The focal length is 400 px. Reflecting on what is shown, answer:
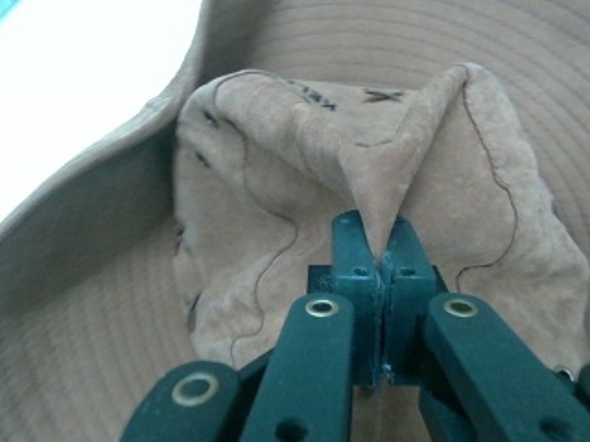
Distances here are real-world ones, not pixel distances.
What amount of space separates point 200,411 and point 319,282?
0.04 metres

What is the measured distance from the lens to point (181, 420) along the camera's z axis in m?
0.06

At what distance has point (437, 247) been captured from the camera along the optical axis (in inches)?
5.05

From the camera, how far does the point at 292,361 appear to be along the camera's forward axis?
6.2 centimetres

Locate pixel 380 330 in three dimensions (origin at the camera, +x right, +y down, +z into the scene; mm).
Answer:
(19, 24, 86)

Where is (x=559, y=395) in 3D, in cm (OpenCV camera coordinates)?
(3.6, 2.4, 5.1)

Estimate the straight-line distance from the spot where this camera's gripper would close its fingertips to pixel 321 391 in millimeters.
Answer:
61

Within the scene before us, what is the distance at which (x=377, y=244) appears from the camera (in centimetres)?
9.6

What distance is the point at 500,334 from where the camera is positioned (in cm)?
6.5

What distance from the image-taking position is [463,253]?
125mm

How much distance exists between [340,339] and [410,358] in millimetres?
26

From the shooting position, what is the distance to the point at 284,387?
0.06 meters

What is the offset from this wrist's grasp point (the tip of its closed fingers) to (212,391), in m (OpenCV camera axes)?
(-0.031, 0.018, -0.053)

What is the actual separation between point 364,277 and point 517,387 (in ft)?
0.12

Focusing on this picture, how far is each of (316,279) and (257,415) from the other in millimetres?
45

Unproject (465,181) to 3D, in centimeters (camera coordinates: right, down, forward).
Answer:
(5.8, -1.3, 13.1)

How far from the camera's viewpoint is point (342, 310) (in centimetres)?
7.4

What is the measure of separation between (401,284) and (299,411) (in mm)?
38

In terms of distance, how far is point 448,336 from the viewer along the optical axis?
6.5 cm

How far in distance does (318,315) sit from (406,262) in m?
0.03
